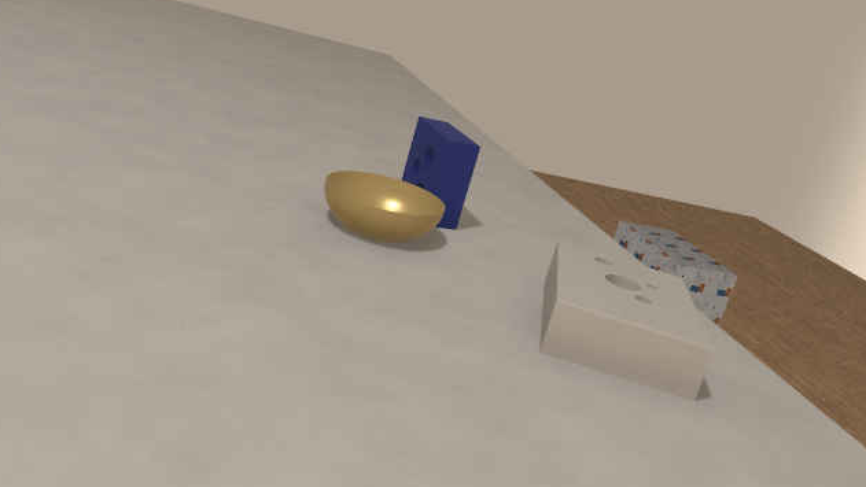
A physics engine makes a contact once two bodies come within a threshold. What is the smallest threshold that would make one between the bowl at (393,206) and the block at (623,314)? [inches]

4.5 inches

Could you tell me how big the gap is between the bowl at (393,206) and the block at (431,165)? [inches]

0.3 inches

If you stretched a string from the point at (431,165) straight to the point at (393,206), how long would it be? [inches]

2.4 inches

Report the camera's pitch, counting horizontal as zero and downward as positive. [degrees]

19°

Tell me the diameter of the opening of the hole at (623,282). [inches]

1.3 inches

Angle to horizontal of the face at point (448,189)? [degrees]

90°

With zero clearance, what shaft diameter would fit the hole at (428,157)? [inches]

1.1 inches

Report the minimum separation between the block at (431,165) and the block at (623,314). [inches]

5.0 inches

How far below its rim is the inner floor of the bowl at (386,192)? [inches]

1.3 inches

